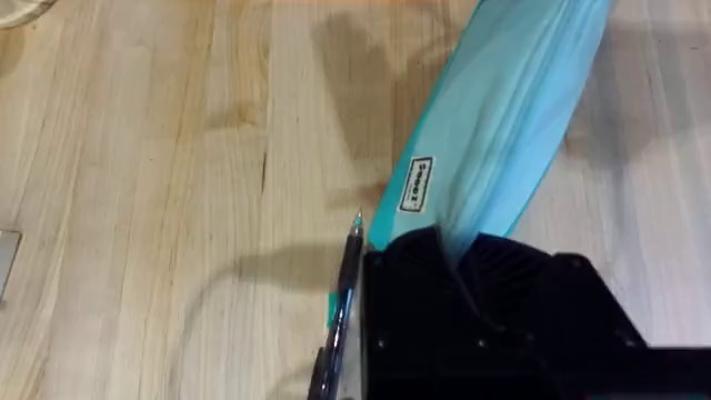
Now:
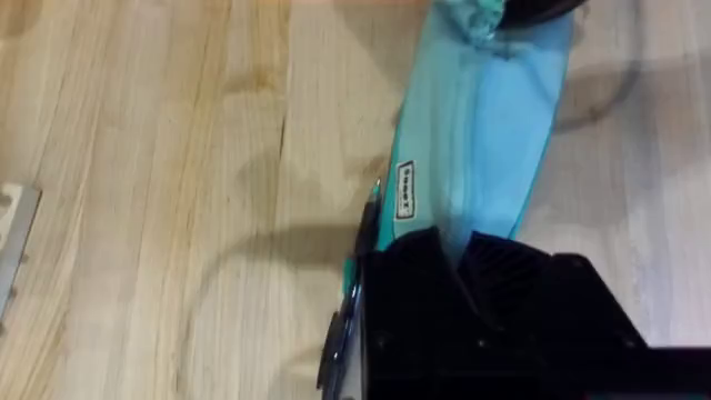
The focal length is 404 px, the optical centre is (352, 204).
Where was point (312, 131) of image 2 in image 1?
[293, 165]
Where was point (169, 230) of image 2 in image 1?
[151, 269]
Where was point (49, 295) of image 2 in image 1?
[28, 340]
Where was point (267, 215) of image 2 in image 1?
[250, 251]
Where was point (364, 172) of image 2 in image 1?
[346, 204]
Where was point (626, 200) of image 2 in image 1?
[602, 223]
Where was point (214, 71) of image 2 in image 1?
[195, 109]
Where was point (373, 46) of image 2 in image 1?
[351, 80]
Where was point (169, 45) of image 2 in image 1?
[150, 84]
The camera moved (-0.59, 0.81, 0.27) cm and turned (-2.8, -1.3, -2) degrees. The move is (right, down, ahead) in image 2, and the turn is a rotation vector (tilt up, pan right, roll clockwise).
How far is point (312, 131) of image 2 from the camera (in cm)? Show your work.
In image 1: (293, 165)
Lens distortion: small
With the camera's turn undone = (293, 165) rotated by (2.8, 1.3, 2) degrees = (304, 143)
Disparity in y = 143 − 131 = 12 px
Pixels from centre = 143 − 204 = -61 px
Depth = (focal length × move down − pixels from centre × move ahead) ÷ disparity = (404 × 0.81 − (-61) × 0.27) ÷ 12 = (327.24 − (-16.47)) ÷ 12 = 343.71 ÷ 12 = 28.6 cm
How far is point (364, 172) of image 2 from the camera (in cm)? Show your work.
In image 1: (346, 204)
Lens distortion: small
With the camera's turn undone = (346, 204) rotated by (2.8, 1.3, 2) degrees = (356, 184)
Disparity in y = 184 − 172 = 12 px
Pixels from centre = 184 − 204 = -20 px
Depth = (focal length × move down − pixels from centre × move ahead) ÷ disparity = (404 × 0.81 − (-20) × 0.27) ÷ 12 = (327.24 − (-5.4)) ÷ 12 = 332.64 ÷ 12 = 27.7 cm
